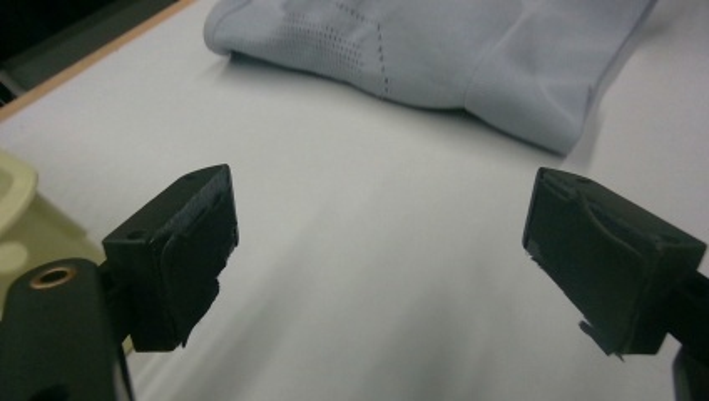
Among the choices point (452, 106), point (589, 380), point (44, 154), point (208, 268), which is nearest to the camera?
point (208, 268)

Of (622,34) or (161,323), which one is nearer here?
(161,323)

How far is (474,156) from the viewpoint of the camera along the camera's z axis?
190 mm

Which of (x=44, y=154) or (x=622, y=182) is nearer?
(x=622, y=182)

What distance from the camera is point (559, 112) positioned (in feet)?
0.579

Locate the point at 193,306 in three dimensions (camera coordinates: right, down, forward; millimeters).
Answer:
(-35, 23, 79)

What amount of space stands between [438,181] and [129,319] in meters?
0.147

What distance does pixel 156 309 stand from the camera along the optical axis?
0.070 metres

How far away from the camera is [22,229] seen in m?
0.104

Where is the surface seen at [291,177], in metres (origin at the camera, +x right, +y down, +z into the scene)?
(-0.036, -0.013, 0.206)

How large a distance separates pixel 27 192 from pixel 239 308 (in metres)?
0.087

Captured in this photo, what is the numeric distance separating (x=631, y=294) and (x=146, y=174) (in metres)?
0.254

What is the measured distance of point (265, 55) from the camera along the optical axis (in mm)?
268

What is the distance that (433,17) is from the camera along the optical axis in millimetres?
198

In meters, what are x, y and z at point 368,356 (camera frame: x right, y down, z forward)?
(0.005, 0.059, 0.136)

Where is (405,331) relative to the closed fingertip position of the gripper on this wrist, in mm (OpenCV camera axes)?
(10, 49, 28)

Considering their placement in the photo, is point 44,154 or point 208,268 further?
point 44,154

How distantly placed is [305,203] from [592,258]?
0.140m

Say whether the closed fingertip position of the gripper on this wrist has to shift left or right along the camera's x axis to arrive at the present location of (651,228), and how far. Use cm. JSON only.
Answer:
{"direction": "right", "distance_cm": 4.5}

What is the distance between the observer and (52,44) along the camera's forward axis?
4.626ft

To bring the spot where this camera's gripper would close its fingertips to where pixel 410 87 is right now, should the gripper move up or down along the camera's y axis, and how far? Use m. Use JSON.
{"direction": "up", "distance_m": 0.067}

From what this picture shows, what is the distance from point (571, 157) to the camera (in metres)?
0.177

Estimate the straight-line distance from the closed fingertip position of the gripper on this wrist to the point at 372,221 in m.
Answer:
0.065

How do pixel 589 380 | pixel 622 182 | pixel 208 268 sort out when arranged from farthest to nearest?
pixel 622 182, pixel 589 380, pixel 208 268

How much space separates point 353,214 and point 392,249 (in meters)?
0.029

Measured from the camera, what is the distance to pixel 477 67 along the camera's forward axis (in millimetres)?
186

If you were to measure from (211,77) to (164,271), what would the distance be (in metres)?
0.274
